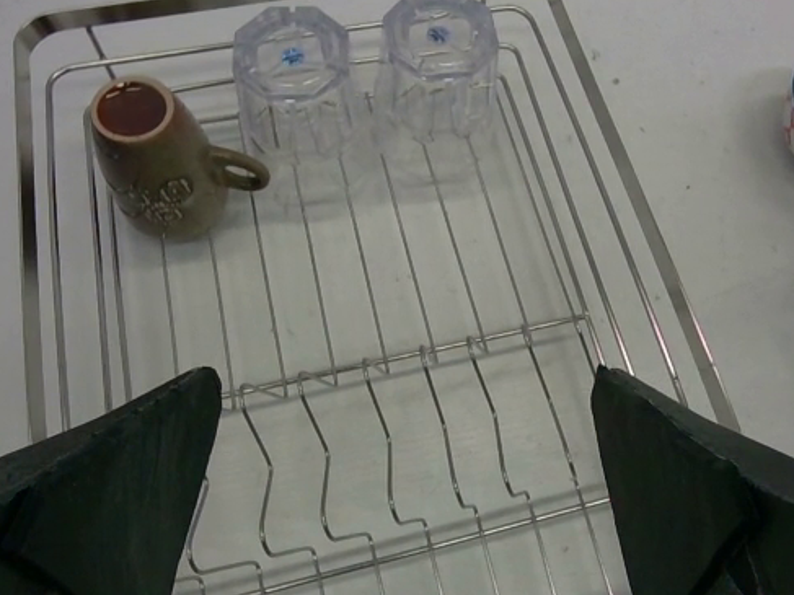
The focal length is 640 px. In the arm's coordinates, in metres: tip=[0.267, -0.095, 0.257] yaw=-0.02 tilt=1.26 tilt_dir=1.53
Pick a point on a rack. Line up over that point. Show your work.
Rack: at (405, 313)
Where the gripper would land: (389, 516)
Offset right in the image ≈ 0.007 m
Offset up in the image ≈ 0.126 m
Image right, in the arm's axes = (cos(yaw), sin(yaw)) = (cos(-0.02), sin(-0.02)) = (1.000, -0.020)
Image up, in the arm's axes = (-sin(yaw), cos(yaw)) = (0.020, 1.000)
Move = offset right · image right + offset up · image up = 0.007 · (1.000, -0.020) + 0.126 · (0.020, 1.000) = (0.010, 0.126) m
Target = tip + move = (0.267, -0.095) + (0.010, 0.126) = (0.277, 0.031) m
Distance to move = √(0.010² + 0.126²) = 0.126 m
Lined up before moving (within 0.02 m)? 0.126 ≥ 0.02, so no
